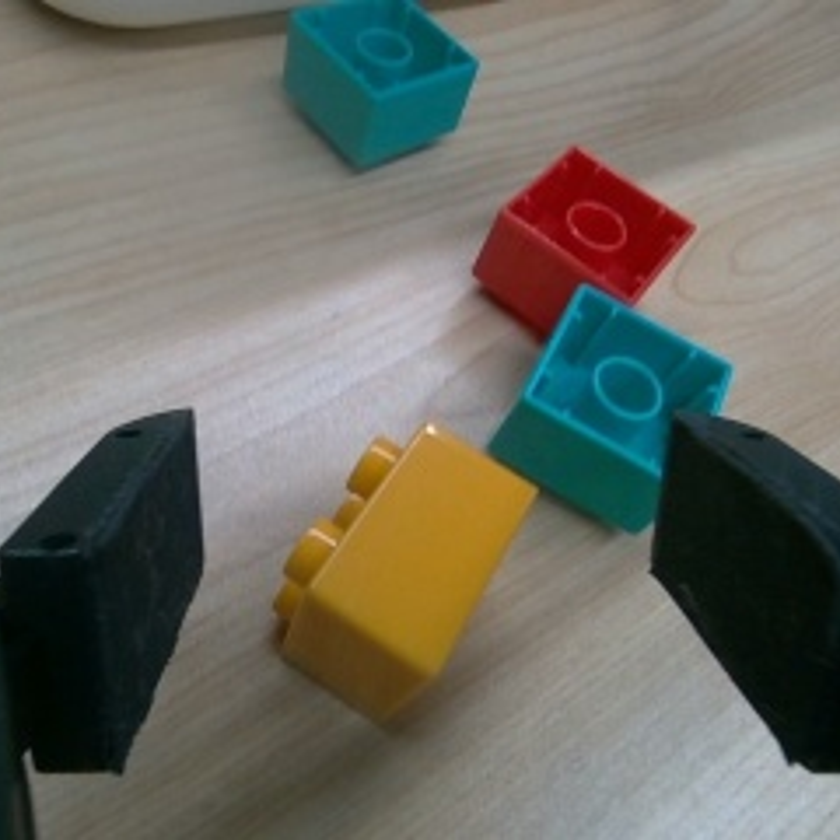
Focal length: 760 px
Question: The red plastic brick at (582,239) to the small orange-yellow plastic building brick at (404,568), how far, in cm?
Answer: 8.5

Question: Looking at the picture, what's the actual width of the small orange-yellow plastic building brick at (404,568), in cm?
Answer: 2.2

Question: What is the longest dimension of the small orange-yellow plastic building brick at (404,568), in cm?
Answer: 4.1

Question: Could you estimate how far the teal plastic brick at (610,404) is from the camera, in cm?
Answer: 13.0

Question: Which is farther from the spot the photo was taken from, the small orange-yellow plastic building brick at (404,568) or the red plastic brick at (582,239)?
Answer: red plastic brick

